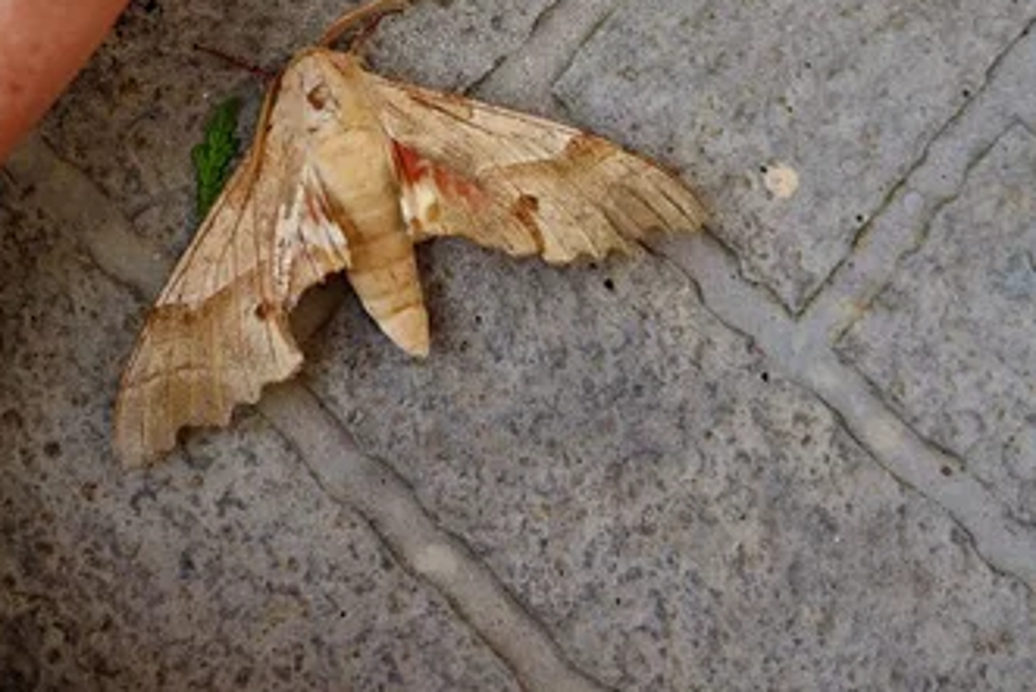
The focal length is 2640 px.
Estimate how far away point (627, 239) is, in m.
0.314
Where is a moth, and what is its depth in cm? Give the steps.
Position in the image: (367, 227)
Edge pixels: (123, 377), (593, 133)
Apparent size = sqrt((593 - 123)**2 + (377 - 133)**2) = 530 px
True size ~ 6.1 cm
Depth = focal length * true size / apparent size = 2640 * 6.1 / 530 = 30.4 cm
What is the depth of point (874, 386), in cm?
31.5
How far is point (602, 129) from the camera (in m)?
0.316
